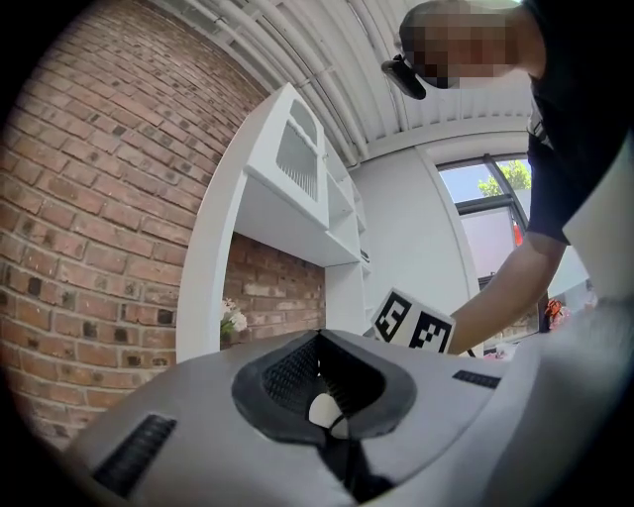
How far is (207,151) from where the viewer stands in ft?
1.509

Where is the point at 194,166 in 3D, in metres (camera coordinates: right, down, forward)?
(-0.458, -0.322, 0.416)

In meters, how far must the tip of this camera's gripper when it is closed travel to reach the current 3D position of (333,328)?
0.800

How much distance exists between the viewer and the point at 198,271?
226 mm

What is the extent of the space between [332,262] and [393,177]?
1381 mm

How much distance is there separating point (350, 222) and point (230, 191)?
0.774m

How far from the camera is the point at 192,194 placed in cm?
41.0

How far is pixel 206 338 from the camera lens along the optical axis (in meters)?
0.157

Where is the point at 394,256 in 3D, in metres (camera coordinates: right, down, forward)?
(0.710, 0.034, 1.297)

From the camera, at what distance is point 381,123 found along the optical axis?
1.445 m

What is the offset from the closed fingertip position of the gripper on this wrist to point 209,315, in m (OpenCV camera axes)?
(-0.151, 0.029, 0.054)

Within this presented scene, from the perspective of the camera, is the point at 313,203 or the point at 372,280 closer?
the point at 313,203

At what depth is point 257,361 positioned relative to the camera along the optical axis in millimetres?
60

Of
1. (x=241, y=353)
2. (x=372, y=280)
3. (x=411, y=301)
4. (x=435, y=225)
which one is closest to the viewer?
(x=241, y=353)

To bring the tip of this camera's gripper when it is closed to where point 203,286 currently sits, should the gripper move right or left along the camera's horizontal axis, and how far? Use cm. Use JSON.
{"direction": "left", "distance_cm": 18.5}

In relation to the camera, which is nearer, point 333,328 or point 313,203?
point 313,203

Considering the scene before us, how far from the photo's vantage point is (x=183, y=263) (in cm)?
36.6

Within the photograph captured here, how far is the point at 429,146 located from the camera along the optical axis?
1.358m

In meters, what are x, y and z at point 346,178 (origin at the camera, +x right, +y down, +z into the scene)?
(0.212, -0.563, 1.049)

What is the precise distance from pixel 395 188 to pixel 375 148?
68.7cm

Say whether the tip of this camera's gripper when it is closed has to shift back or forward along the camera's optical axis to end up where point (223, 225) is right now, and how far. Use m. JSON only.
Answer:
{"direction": "forward", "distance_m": 0.099}

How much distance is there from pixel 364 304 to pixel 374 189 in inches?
54.35

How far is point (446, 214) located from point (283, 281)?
152.3 centimetres

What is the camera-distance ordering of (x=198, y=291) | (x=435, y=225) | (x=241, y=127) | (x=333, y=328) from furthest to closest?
1. (x=435, y=225)
2. (x=333, y=328)
3. (x=241, y=127)
4. (x=198, y=291)

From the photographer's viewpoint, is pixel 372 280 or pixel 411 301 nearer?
pixel 411 301

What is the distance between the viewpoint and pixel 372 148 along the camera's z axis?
166.4 centimetres

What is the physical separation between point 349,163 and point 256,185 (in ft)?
5.612
